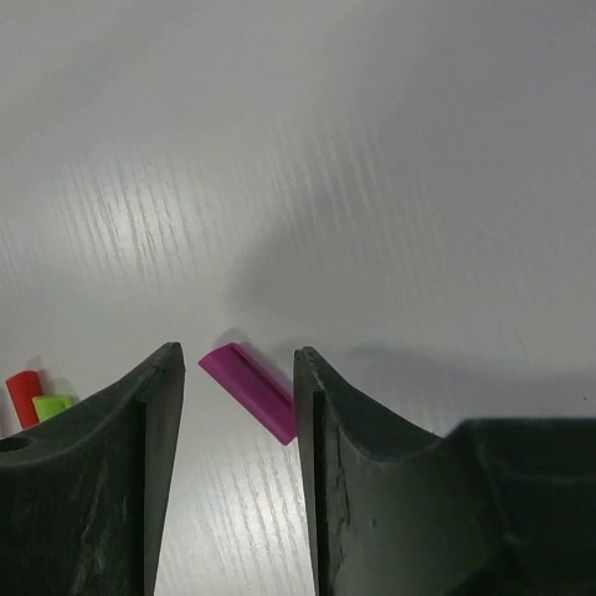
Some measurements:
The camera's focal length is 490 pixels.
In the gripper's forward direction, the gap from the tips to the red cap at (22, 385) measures 0.8 in.
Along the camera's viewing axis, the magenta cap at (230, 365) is 6.7 in out.
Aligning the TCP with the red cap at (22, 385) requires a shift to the left.
